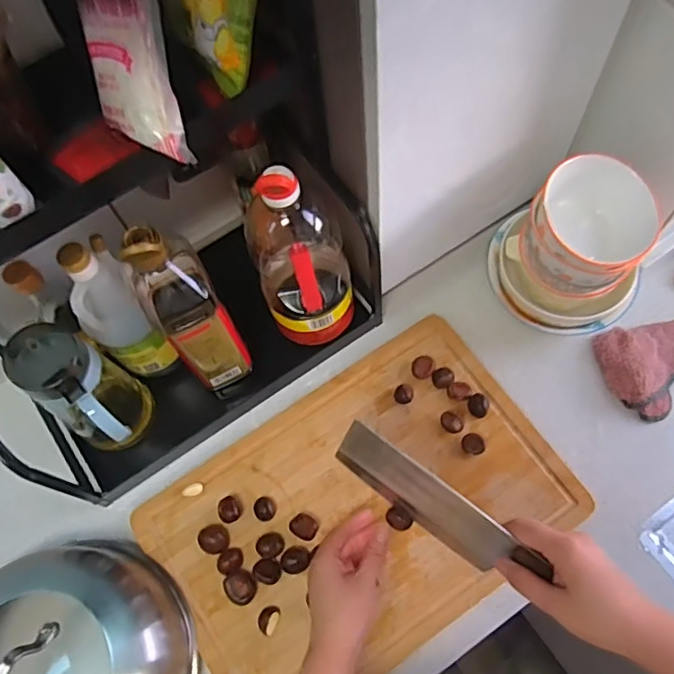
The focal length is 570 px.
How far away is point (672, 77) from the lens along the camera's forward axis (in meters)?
0.599

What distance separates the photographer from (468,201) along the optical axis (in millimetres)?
715

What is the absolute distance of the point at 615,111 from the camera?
0.643 m

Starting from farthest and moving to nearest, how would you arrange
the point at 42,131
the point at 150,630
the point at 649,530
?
the point at 649,530 → the point at 150,630 → the point at 42,131

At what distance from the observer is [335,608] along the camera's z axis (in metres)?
0.468

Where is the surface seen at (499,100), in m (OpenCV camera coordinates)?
(0.185, -0.261, 0.670)

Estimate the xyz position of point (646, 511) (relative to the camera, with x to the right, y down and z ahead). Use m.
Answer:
(0.346, 0.195, 0.596)

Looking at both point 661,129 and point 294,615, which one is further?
point 661,129

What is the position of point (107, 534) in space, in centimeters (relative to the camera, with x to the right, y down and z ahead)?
(-26.2, 22.9, 64.5)

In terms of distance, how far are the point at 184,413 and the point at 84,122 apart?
39.8cm

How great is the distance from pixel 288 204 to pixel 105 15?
18.2 cm

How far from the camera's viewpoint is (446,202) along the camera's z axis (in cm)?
73.1

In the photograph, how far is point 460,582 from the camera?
1.889 feet

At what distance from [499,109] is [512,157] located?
54mm

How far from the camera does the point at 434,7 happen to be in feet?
3.423

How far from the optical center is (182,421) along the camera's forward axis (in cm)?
78.5

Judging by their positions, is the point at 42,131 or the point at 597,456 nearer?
the point at 42,131

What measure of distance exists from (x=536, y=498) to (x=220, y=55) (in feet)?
1.663

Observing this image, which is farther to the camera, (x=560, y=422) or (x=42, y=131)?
(x=560, y=422)

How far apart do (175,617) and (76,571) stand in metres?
0.111

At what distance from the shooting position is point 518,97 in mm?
646

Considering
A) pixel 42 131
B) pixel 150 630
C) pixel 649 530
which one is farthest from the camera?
pixel 649 530

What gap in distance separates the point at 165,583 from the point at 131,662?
0.319ft
